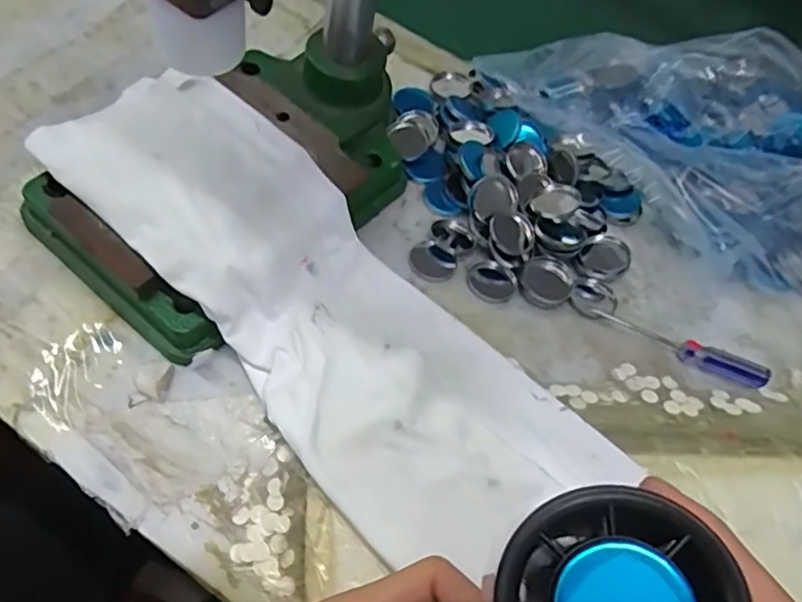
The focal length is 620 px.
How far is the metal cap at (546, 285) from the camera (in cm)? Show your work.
Endpoints: (518, 280), (574, 280)
Physical span: about 3.5 cm
Apparent span = 574 - 518 = 56 px
Distance from the camera = focal length * physical span / apparent span = 620 * 3.5 / 56 = 38.8 cm
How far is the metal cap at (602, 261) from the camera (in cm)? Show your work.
Endpoints: (574, 259), (631, 259)
Physical span: about 3.8 cm
Apparent span = 631 - 574 = 57 px
Distance from the camera = focal length * physical span / apparent span = 620 * 3.8 / 57 = 41.3 cm
